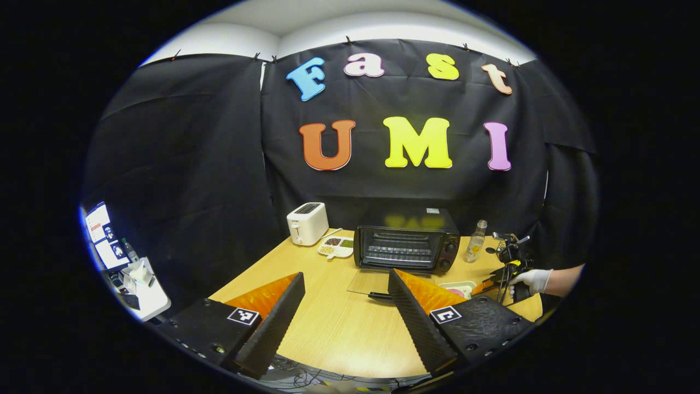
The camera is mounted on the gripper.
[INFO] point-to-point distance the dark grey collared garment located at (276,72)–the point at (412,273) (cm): no dark grey collared garment in this image
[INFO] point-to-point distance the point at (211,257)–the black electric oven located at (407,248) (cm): 93.8
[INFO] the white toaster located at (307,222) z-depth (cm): 71.6
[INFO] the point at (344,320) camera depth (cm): 36.5
